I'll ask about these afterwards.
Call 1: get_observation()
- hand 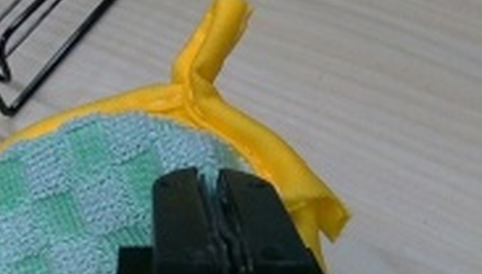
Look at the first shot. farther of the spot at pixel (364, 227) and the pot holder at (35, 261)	The spot at pixel (364, 227)
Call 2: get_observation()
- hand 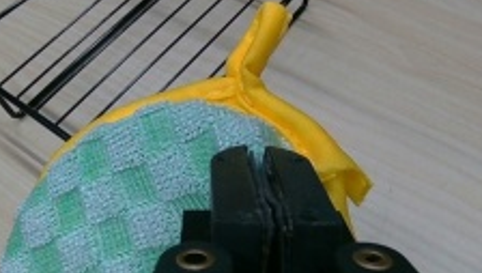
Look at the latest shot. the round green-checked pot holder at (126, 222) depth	12 centimetres
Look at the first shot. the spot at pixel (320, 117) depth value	27 centimetres
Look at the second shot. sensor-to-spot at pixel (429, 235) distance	26 centimetres
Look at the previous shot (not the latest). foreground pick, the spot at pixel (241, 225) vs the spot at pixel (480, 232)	The spot at pixel (241, 225)
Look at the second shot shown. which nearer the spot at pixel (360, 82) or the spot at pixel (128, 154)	The spot at pixel (128, 154)
